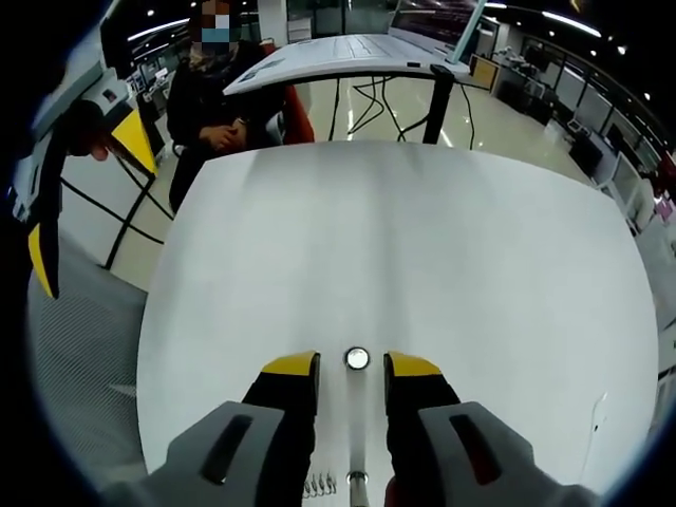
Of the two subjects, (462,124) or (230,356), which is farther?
(462,124)

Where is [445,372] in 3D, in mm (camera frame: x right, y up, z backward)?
(82, -95, -156)

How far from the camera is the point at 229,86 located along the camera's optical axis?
166mm

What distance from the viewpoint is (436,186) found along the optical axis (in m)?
0.262

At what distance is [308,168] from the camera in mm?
278

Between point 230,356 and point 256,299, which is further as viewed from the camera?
point 256,299

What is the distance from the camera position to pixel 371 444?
12.9 cm

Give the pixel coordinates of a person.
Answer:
(217, 95)

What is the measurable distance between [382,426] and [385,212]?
0.208m

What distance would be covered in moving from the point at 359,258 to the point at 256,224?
121mm

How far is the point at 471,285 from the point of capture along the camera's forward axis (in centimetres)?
19.4

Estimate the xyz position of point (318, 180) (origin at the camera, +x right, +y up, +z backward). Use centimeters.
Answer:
(-3.5, 9.8, -26.6)

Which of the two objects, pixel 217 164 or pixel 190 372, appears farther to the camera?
pixel 217 164

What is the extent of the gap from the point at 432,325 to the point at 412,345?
2.5 centimetres

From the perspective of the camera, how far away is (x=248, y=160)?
0.298 metres

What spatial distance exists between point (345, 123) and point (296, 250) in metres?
2.090

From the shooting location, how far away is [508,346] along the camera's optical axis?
161mm

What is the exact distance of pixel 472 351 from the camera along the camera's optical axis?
0.163 m
